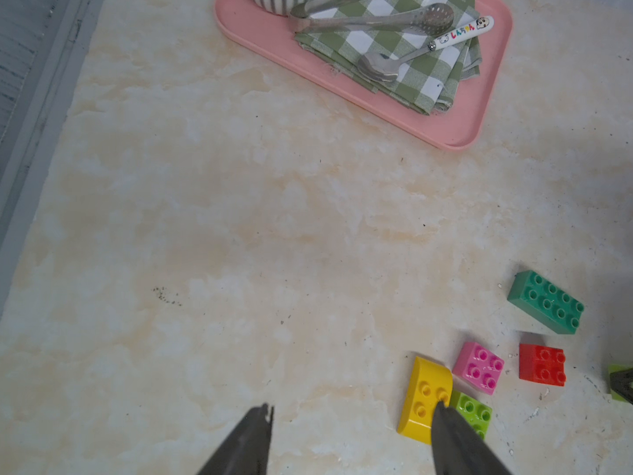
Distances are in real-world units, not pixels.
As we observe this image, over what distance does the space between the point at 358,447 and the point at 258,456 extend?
0.20 m

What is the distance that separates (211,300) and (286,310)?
6.4 cm

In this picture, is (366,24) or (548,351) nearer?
(548,351)

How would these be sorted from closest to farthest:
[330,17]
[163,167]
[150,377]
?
[150,377]
[163,167]
[330,17]

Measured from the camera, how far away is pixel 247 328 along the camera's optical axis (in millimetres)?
255

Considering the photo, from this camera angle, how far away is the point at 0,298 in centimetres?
26.3

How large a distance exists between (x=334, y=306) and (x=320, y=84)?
209mm

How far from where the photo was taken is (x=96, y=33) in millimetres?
315

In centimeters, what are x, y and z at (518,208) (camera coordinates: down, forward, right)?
(-2.8, 29.7, 21.7)

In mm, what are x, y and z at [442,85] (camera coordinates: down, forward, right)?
(-151, 308, 135)

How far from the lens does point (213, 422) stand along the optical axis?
0.778 feet

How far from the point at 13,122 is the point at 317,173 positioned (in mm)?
288

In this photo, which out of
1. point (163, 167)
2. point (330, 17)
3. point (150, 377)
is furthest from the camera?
point (330, 17)

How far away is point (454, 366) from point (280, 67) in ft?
1.07

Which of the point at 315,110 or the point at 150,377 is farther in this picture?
the point at 315,110

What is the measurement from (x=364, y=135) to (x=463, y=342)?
214 millimetres

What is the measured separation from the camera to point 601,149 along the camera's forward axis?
0.32 m

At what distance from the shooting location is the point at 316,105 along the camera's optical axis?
30.9 cm

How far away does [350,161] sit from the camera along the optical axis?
29.7 cm

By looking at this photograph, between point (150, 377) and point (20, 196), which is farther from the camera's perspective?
point (20, 196)

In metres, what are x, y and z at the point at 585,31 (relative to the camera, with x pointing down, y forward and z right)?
(-0.254, 0.363, 0.353)

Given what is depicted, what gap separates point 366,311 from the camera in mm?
264

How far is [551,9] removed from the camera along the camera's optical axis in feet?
1.21
